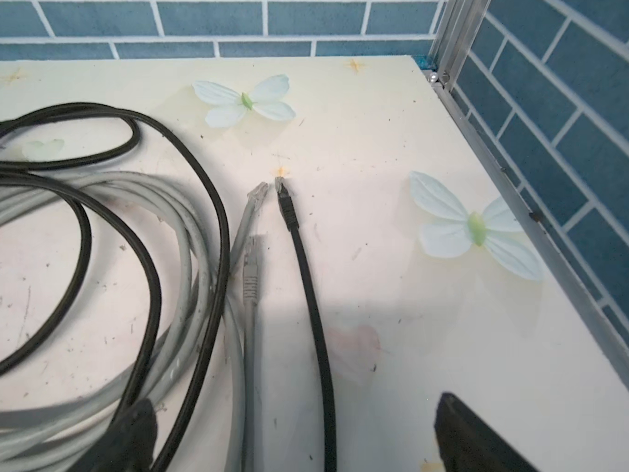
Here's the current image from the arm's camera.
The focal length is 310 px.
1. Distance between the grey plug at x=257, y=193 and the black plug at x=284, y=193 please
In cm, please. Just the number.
2.0
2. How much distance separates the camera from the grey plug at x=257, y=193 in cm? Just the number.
23.4
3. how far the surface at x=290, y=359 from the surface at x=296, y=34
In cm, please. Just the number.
36.8
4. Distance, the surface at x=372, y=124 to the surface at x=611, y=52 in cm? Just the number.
17.6
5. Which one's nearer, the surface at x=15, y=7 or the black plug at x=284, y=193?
black plug at x=284, y=193
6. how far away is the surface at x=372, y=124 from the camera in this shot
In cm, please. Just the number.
31.7
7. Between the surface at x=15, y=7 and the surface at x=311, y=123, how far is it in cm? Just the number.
35.0
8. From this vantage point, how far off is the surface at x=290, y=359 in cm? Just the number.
17.9
